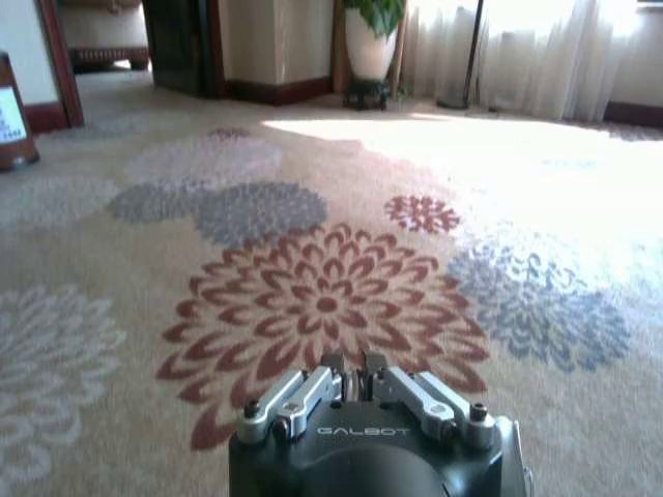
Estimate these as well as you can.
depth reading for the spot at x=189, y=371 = 0.51 m.
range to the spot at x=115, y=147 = 1.36 m.
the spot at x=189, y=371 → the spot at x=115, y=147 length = 1.17 m.
